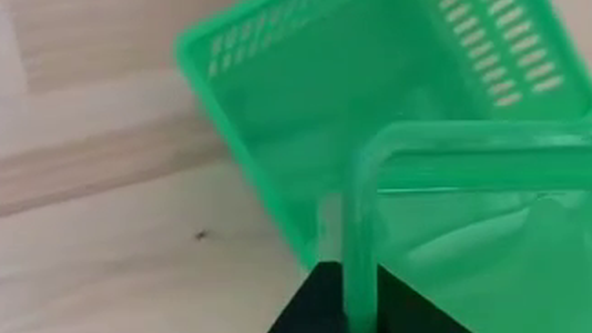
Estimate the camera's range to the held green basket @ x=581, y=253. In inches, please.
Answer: 6.2 inches.
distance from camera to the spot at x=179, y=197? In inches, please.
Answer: 10.2 inches.
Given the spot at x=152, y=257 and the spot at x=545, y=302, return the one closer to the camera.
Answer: The spot at x=545, y=302.
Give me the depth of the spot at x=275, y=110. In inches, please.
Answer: 10.8 inches.
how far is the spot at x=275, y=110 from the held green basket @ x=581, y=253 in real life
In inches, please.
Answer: 6.0 inches.
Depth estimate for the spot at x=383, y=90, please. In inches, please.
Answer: 11.4 inches.
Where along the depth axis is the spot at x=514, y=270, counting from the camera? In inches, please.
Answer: 6.1 inches.
